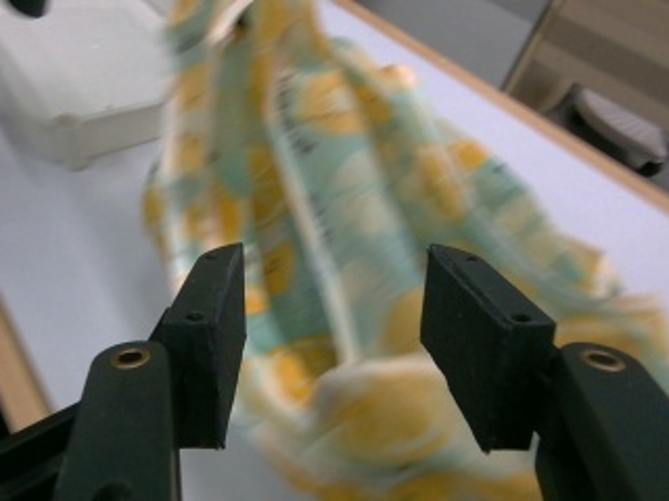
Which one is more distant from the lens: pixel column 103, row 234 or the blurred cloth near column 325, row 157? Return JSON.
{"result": "pixel column 103, row 234"}
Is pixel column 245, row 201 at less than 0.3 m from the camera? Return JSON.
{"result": true}
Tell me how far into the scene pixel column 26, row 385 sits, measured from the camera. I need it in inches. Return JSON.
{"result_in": 8.5}
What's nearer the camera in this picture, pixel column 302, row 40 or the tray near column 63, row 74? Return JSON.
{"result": "pixel column 302, row 40"}
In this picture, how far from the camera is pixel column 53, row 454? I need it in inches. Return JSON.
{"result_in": 2.4}
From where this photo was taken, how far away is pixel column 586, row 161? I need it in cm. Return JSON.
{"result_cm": 48.5}
